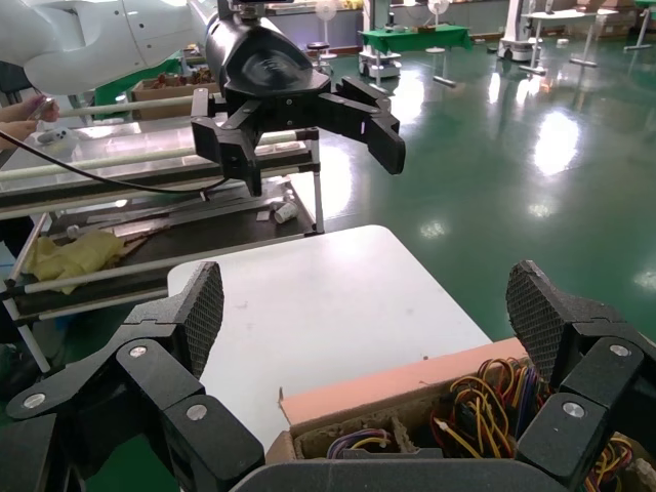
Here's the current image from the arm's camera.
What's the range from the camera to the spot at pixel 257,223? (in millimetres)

The depth is 1995 mm.

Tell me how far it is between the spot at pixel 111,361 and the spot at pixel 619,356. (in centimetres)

11.2 cm or so.

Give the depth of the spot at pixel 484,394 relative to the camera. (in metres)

It's about 0.396 m away.

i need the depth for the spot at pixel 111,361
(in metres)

The camera is 0.101 m from the spot at pixel 111,361.

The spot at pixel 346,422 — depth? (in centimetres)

Its depth is about 40.1 cm.

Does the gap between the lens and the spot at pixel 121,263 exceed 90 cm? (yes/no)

yes

